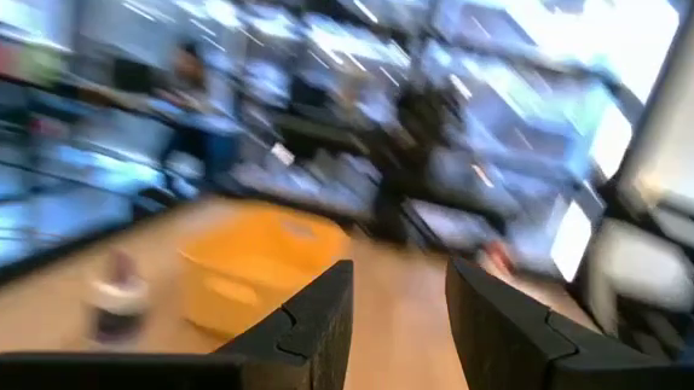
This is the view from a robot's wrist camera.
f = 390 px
The photo places the spot at pixel (510, 81) at a depth of 2346 millimetres.
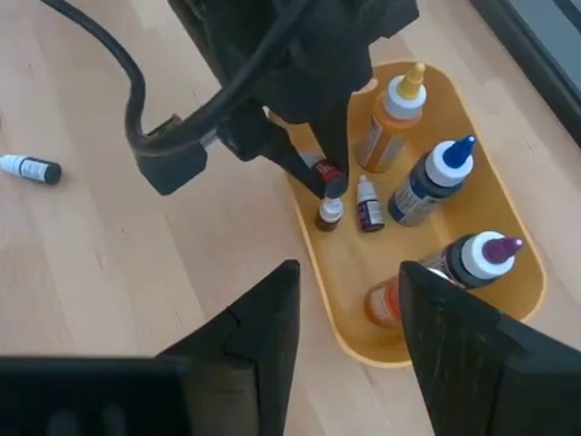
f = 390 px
The photo places the spot at pixel (335, 252) at a depth of 324 millimetres.
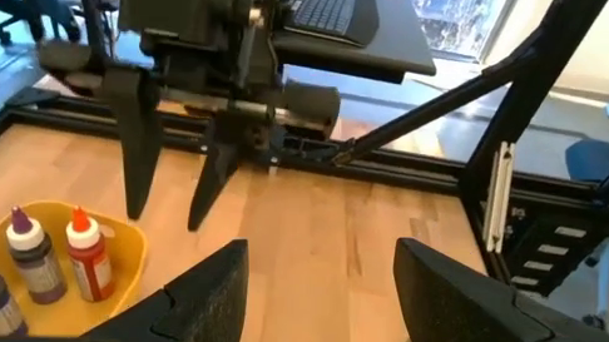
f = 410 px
The photo places the spot at pixel (114, 322) at a depth of 60 millimetres.
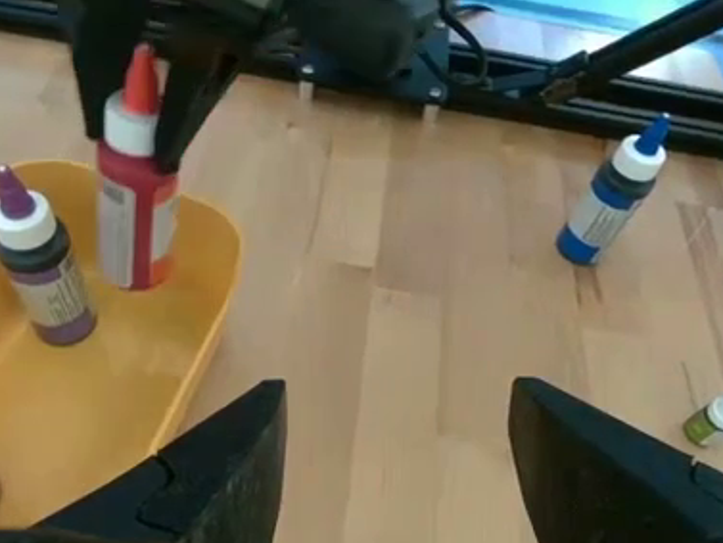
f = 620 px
The photo places the spot at pixel (499, 520) at a depth of 330 millimetres.
